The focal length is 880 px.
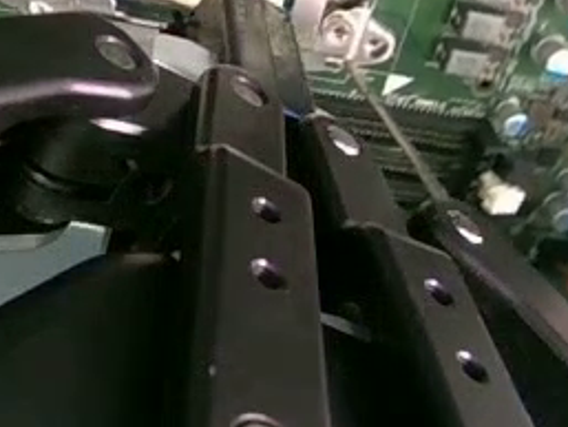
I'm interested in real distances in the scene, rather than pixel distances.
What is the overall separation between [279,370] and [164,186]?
1.83 inches

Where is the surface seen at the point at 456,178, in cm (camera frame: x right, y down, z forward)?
(4.6, -1.0, 24.5)

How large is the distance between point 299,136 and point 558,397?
1.84 inches

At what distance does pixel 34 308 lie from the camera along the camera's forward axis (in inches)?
2.99

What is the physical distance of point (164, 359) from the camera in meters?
0.076

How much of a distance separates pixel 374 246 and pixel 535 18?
0.470 feet

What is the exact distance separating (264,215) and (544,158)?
17.4cm

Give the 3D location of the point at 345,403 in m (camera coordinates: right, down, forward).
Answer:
(0.005, 0.017, 0.085)

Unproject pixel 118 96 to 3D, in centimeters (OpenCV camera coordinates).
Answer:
(-2.1, -1.4, 10.7)

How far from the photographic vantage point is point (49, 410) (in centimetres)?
6.8

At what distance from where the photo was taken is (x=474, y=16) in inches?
8.41

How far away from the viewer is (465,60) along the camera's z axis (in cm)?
22.1

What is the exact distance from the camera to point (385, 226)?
111mm

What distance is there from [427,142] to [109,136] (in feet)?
0.482

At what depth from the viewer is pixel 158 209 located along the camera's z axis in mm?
110

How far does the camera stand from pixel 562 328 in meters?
0.112

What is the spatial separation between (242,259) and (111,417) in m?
0.020

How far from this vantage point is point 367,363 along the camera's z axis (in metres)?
0.092
